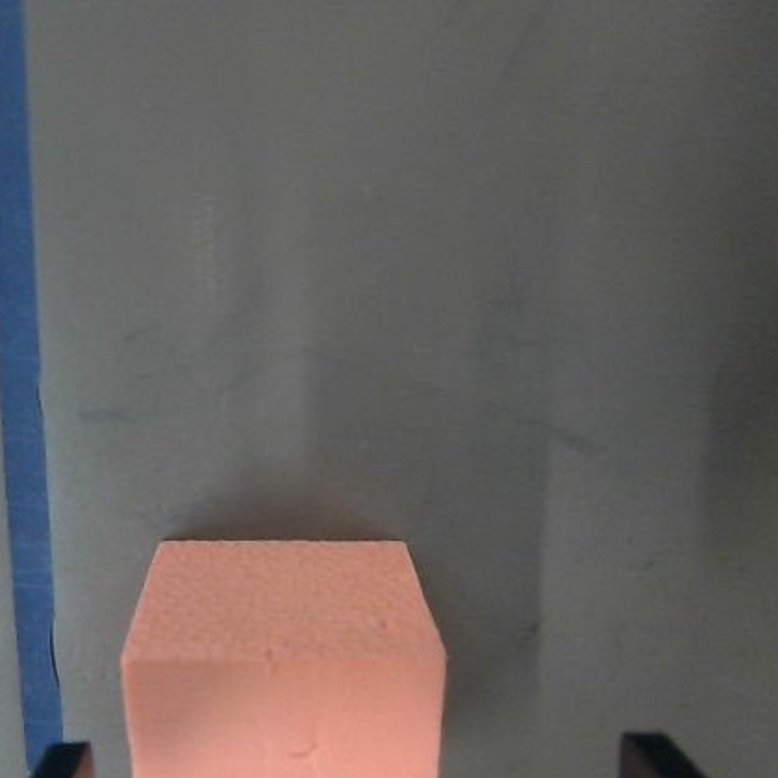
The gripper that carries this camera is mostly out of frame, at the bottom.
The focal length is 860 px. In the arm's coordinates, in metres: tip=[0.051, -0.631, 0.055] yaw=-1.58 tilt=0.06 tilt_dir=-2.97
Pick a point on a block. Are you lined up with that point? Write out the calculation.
Block: at (286, 714)
Going straight down, the gripper lands at: (351, 757)
Gap right in the picture ≈ -0.012 m
Gap up in the picture ≈ 0.012 m
Picture right, in the arm's axes = (cos(yaw), sin(yaw)) = (cos(-1.58), sin(-1.58)) = (-0.009, -1.000)
Picture up, in the arm's axes = (-sin(yaw), cos(yaw)) = (1.000, -0.009)
Move = gap right × picture right + gap up × picture up = -0.012 × (-0.009, -1.000) + 0.012 × (1.000, -0.009) = (0.012, 0.012) m
Goal = tip + move = (0.051, -0.631) + (0.012, 0.012) = (0.063, -0.619) m
Length of the move = √(0.012² + 0.012²) = 0.017 m
Lined up (within 0.02 m)? 0.017 < 0.02, so yes
